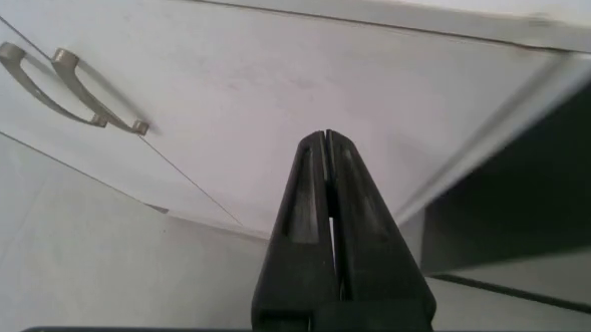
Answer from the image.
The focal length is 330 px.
Operator: Please report the distance between the lens and the surface at [212, 234]. Report lengths in centimetres. Roughly is fine.
Robot: 100 cm
Operator: Who's farther from the camera here, the surface at [202, 224] or the surface at [197, 145]?
Robot: the surface at [202, 224]
Operator: Which is farther away in this picture, the surface at [177, 310] or the surface at [417, 118]?
Robot: the surface at [177, 310]
